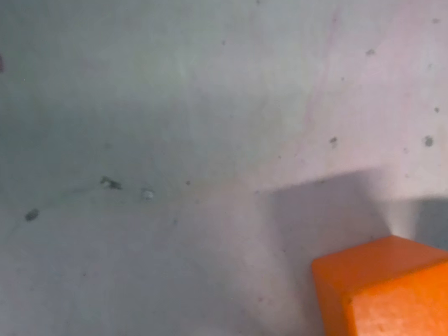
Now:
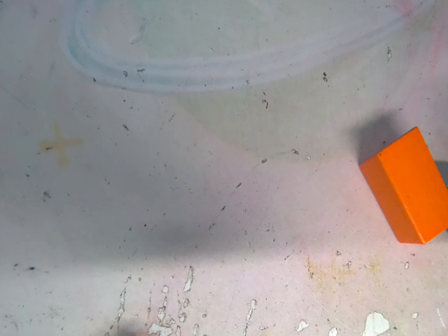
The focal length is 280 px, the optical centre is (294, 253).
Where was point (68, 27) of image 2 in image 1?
out of view
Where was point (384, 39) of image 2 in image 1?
out of view
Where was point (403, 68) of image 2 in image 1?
out of view
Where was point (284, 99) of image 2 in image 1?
[49, 42]
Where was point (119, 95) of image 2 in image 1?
out of view
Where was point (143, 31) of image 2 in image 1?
out of view
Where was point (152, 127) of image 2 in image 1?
out of view
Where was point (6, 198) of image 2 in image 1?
out of view
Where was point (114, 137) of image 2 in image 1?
out of view
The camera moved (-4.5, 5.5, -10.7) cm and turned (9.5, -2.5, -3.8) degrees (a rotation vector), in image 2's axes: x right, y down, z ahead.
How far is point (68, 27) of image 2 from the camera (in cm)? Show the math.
Match in image 1: out of view, so can't triangulate
Estimated depth ≈ 16.3 cm
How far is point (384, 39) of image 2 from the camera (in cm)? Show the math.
Match in image 1: out of view, so can't triangulate
Estimated depth ≈ 18.6 cm
